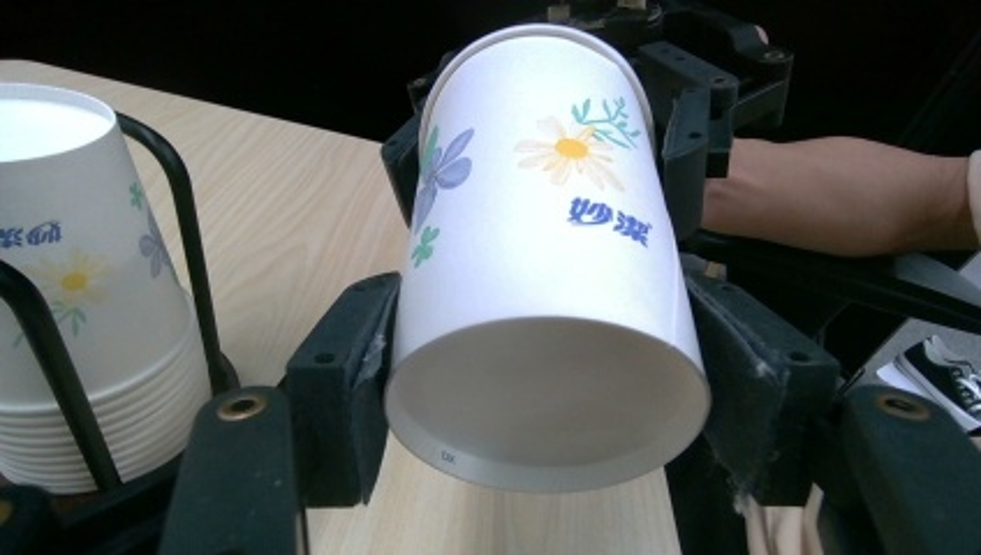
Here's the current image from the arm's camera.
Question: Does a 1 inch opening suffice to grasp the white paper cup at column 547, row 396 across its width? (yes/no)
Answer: no

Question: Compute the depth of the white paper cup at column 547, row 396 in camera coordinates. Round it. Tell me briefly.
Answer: It's roughly 3 inches from the lens.

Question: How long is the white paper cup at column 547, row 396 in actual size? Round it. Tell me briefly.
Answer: close to 4 inches

